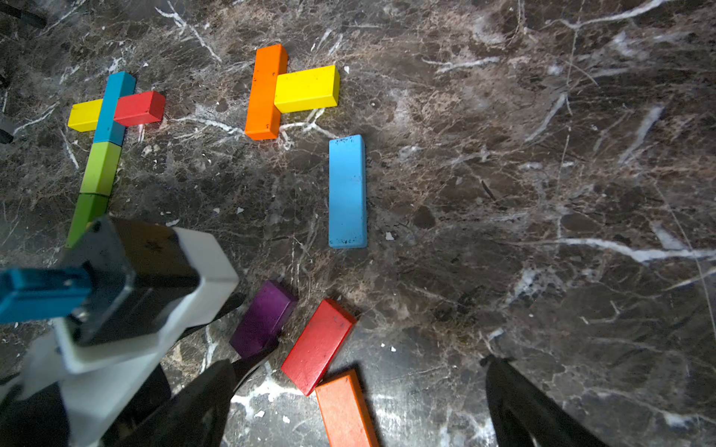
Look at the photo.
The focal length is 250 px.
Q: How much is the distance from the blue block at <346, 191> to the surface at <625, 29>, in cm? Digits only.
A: 22.8
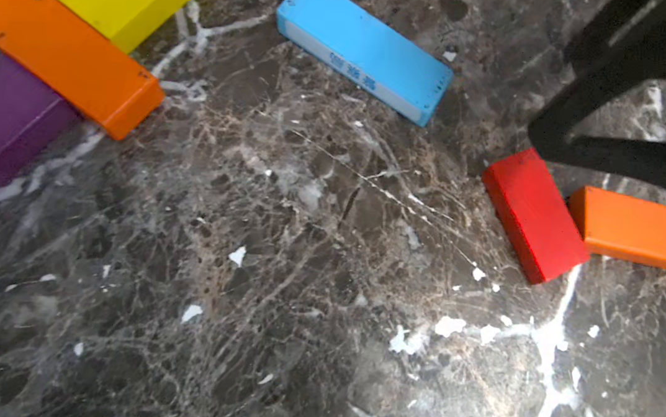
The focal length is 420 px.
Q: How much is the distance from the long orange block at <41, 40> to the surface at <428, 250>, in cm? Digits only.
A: 18.2
